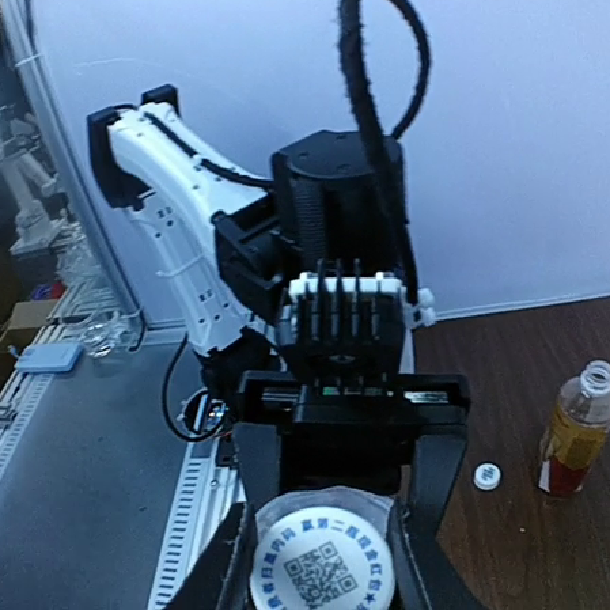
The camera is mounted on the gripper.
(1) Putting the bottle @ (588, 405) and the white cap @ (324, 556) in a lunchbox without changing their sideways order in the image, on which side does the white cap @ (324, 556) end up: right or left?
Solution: Left.
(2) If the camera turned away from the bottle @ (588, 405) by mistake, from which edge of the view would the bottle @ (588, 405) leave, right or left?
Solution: Right.
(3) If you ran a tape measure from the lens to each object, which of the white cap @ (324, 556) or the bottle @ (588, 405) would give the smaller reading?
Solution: The white cap.
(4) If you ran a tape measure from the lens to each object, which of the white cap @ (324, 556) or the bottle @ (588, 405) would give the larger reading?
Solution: The bottle.
